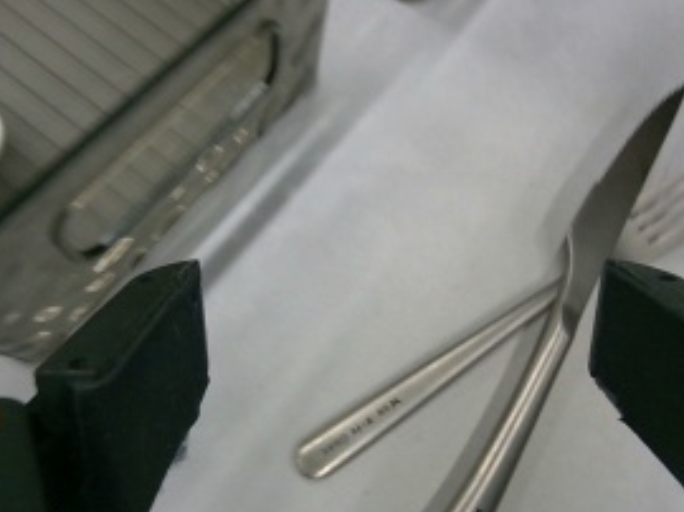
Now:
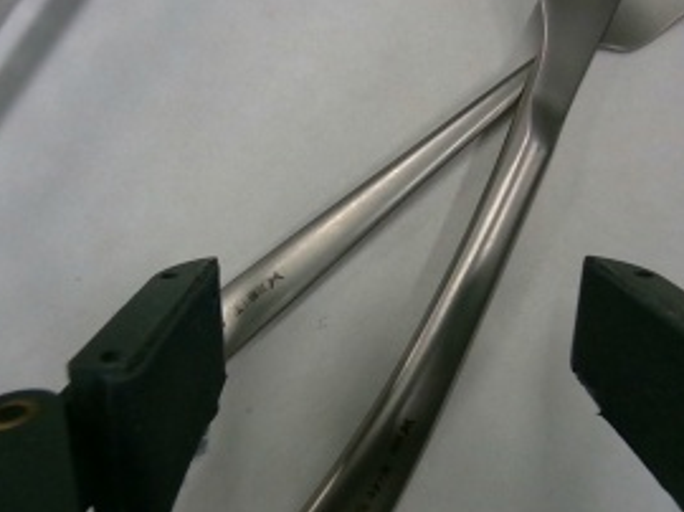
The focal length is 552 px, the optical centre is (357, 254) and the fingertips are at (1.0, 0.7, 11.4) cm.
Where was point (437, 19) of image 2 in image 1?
[501, 244]
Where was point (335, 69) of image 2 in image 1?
[437, 268]
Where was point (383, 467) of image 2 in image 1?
out of view
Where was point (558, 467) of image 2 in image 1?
out of view
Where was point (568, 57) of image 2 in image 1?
[584, 276]
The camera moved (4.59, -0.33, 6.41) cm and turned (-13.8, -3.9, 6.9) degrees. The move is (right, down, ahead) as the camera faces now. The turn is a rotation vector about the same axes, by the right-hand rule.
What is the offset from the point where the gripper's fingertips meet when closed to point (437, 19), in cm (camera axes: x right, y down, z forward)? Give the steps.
In image 1: (501, 244)
Lens distortion: small
With the camera's turn undone = (501, 244) rotated by (13.8, 3.9, -6.9) degrees = (538, 85)
Disparity in x = 538 - 437 = 101 px
Pixels from centre = 538 - 357 = 181 px
Depth = (focal length · move right - pixels from centre · move ahead) / disparity = (552 · 4.59 - 181 · 6.41) / 101 = (2533.68 - 1160.21) / 101 = 1373.47 / 101 = 13.6 cm
Right of the camera = (x - centre x) · depth / focal length = (437 - 357) · 13.6 / 552 = 2.0 cm
Down from the camera = (y - centre y) · depth / focal length = (19 - 254) · 13.6 / 552 = -5.8 cm
From the fingertips = (right, down, depth) - fingertips = (2.0, -5.8, 13.6) - (1.0, 0.7, 11.4) = (1.0, -6.5, 2.2) cm
Between the fingers? no
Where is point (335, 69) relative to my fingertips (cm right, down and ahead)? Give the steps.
In image 1: (437, 268)
Lens distortion: small
With the camera's turn undone = (437, 268) rotated by (13.8, 3.9, -6.9) degrees = (471, 120)
Disparity in x = 471 - 335 = 136 px
Pixels from centre = 471 - 357 = 114 px
Depth = (focal length · move right - pixels from centre · move ahead) / disparity = (552 · 4.59 - 114 · 6.41) / 136 = (2533.68 - 730.74) / 136 = 1802.94 / 136 = 13.3 cm
Right of the camera = (x - centre x) · depth / focal length = (335 - 357) · 13.3 / 552 = -0.5 cm
Down from the camera = (y - centre y) · depth / focal length = (69 - 254) · 13.3 / 552 = -4.5 cm
From the fingertips = (right, down, depth) - fingertips = (-0.5, -4.5, 13.3) - (1.0, 0.7, 11.4) = (-1.5, -5.2, 1.9) cm
Between the fingers? no
